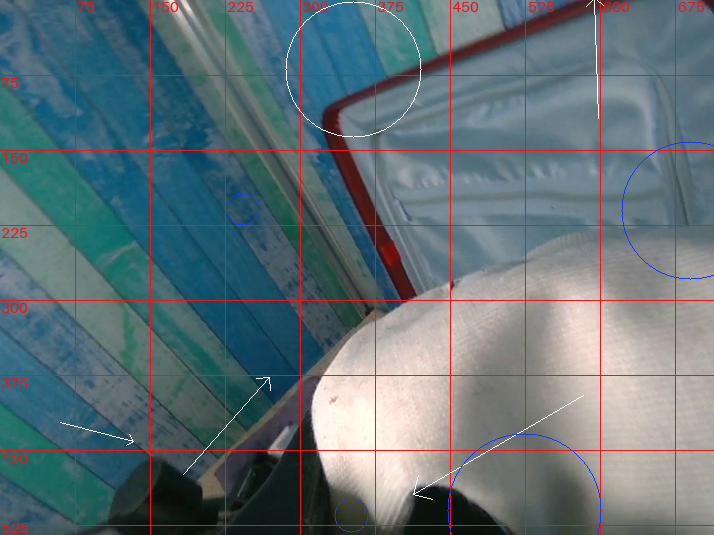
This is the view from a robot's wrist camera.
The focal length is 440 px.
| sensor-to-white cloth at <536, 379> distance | 7 centimeters |
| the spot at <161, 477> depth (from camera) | 41 centimeters |
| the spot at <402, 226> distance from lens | 57 centimeters |
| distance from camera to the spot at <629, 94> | 28 centimeters |
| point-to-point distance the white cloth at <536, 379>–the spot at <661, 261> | 3 centimeters |
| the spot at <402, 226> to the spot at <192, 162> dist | 47 centimeters |
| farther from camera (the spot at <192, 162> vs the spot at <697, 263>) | the spot at <192, 162> |
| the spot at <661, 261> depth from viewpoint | 7 centimeters |
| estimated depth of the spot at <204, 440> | 92 centimeters |
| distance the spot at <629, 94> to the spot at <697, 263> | 26 centimeters |
